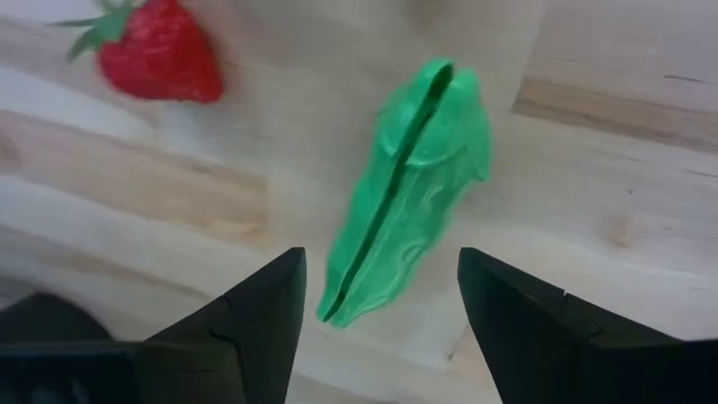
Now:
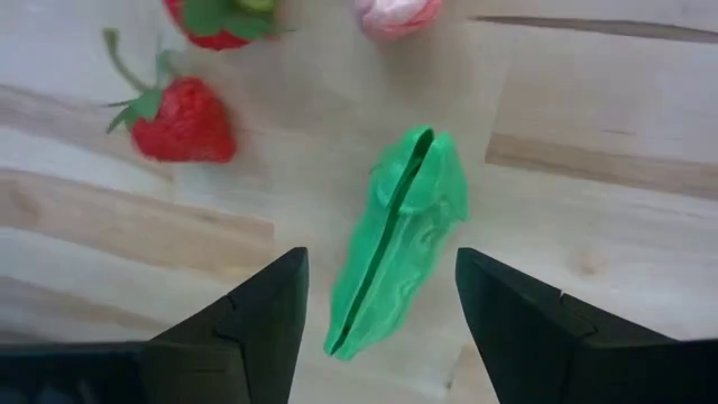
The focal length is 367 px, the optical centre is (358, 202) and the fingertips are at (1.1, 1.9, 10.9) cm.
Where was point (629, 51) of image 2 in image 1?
out of view
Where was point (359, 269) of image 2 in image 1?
[359, 230]
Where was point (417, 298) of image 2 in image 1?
[422, 264]
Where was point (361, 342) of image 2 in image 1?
[358, 310]
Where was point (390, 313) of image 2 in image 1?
[392, 280]
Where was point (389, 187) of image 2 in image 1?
[396, 135]
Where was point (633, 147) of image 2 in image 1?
[699, 99]
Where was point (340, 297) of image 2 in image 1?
[337, 260]
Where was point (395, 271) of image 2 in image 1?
[399, 233]
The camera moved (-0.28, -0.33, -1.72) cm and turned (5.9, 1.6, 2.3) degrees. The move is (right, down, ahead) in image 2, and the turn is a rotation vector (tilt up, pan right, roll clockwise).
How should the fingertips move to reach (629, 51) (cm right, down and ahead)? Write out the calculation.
Match in image 1: out of view, so can't triangulate
Estimated depth: about 10.3 cm
Right of the camera = (x - centre x) * depth / focal length = (629 - 358) * 10.3 / 367 = 7.6 cm
Down from the camera = (y - centre y) * depth / focal length = (51 - 202) * 10.3 / 367 = -4.2 cm
From the fingertips = (right, down, depth) - fingertips = (7.6, -4.2, 10.3) - (1.1, 1.9, 10.9) = (6.5, -6.1, -0.6) cm
Would closing now pinch that exact spot? no
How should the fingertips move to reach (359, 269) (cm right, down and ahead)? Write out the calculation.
Match in image 1: (359, 230)
Lens distortion: small
Without the rotation = (359, 230) rotated by (-5.9, -1.6, -2.3) degrees = (351, 269)
Disparity in x = 351 - 359 = -8 px, too small to triangulate
Estimated depth: about 12.3 cm
Right of the camera = (x - centre x) * depth / focal length = (359 - 358) * 12.3 / 367 = 0.0 cm
Down from the camera = (y - centre y) * depth / focal length = (269 - 202) * 12.3 / 367 = 2.2 cm
From the fingertips = (right, down, depth) - fingertips = (0.0, 2.2, 12.3) - (1.1, 1.9, 10.9) = (-1.1, 0.3, 1.4) cm
Would closing now pinch that exact spot? maybe
